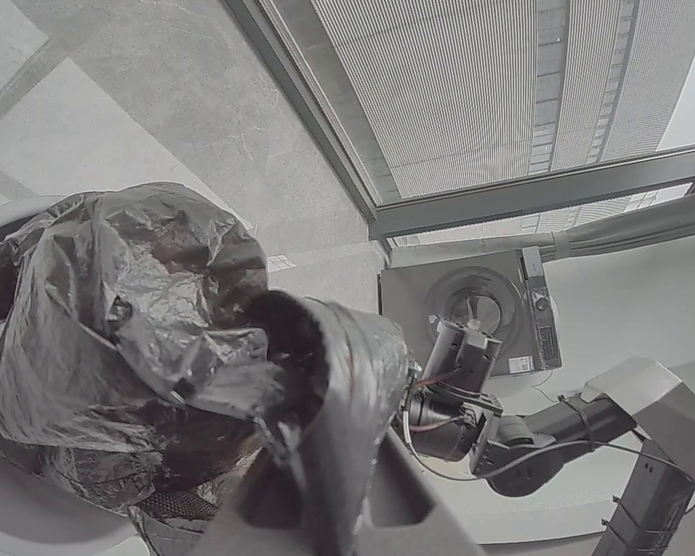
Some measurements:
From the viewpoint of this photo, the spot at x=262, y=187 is 0.78 m away.
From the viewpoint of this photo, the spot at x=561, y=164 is 1.30 m away.
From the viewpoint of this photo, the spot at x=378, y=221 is 1.61 m away.
